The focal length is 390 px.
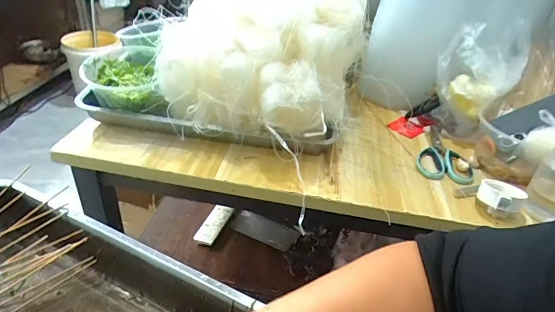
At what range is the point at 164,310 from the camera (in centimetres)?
50.3

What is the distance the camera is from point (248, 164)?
0.687m

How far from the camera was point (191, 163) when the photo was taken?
680 millimetres

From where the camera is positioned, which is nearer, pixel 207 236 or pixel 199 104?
pixel 199 104

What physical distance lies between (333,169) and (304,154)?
0.063m

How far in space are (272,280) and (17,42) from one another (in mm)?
1905

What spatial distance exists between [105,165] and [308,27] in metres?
0.413

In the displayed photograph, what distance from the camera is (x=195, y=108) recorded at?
0.703m

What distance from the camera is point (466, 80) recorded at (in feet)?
2.509

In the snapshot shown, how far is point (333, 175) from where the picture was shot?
0.675m

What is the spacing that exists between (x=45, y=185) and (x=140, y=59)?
3.790ft

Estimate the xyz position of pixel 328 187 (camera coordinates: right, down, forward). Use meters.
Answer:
(0.085, 0.053, 0.646)

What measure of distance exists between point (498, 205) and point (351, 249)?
34.2 cm

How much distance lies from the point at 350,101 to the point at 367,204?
0.452 metres

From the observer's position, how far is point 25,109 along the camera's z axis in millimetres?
2133

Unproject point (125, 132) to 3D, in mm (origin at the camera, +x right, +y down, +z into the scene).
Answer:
(-286, -44, 733)

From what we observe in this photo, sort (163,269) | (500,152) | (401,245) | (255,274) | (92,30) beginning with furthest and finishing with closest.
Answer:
(92,30), (255,274), (500,152), (163,269), (401,245)

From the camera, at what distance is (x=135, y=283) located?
514 mm

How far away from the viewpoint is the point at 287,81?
23.94 inches

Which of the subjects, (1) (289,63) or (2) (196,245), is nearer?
(1) (289,63)

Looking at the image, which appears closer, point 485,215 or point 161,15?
point 485,215

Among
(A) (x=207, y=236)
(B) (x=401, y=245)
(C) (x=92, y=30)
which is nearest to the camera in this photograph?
(B) (x=401, y=245)

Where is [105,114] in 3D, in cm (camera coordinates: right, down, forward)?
(-31.2, -7.6, 70.8)
